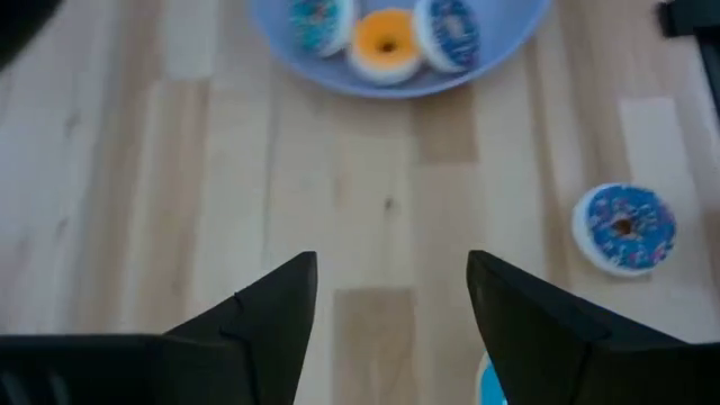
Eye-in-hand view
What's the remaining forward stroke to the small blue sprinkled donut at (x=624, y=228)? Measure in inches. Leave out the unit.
3.0
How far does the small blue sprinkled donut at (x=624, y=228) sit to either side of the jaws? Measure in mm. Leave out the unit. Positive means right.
+125
